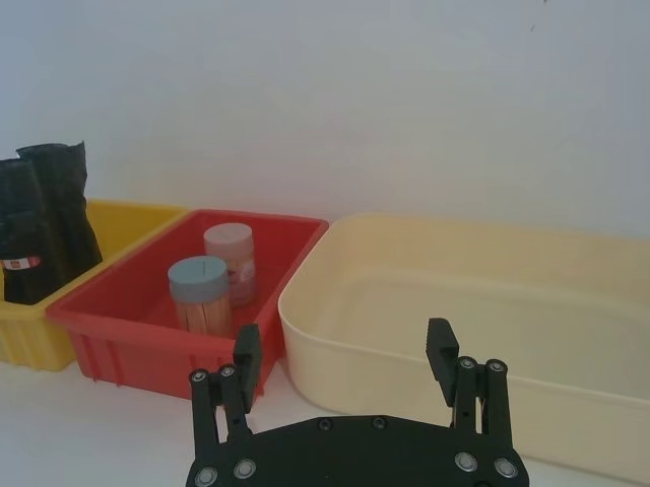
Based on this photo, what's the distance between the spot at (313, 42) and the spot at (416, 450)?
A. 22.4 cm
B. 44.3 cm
B. 44.3 cm
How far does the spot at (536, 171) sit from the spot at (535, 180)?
0.9 cm
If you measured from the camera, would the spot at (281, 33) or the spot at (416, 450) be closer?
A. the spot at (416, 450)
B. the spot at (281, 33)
A. the spot at (416, 450)
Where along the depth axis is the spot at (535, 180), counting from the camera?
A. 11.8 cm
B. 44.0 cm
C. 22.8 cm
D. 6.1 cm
B. 44.0 cm
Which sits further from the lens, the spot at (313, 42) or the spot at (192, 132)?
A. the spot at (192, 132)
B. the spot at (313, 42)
A. the spot at (192, 132)
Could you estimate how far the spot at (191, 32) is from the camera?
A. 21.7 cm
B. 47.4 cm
B. 47.4 cm
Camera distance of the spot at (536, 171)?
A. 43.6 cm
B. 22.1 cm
A. 43.6 cm
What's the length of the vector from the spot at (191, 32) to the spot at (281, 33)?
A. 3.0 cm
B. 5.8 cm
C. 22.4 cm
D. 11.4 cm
D. 11.4 cm
